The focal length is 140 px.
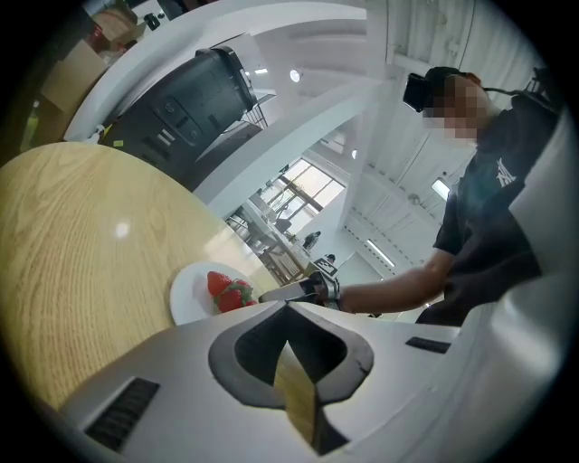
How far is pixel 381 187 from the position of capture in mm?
1915

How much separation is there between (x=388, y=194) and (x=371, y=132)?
44.97 inches

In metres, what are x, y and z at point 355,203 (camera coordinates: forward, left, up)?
(3.192, -1.636, 0.693)

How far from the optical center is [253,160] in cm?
65.5

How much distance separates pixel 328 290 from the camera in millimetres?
214

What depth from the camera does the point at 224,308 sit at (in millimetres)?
149

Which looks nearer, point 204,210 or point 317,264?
point 317,264

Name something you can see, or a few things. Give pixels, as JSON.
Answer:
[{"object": "dark appliance", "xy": [185, 105]}]

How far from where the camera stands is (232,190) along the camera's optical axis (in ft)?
2.267

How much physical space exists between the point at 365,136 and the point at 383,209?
1583 millimetres

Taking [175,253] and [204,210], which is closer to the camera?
[175,253]

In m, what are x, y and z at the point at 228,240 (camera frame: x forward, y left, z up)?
(0.348, 0.166, -0.025)

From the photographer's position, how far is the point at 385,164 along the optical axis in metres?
1.697

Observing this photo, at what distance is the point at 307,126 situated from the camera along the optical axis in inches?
27.03

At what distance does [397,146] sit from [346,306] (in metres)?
2.079

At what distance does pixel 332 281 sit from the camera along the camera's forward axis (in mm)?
232

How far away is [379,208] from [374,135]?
1.563 m

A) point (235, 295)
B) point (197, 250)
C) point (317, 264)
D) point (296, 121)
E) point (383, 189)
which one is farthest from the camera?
point (383, 189)
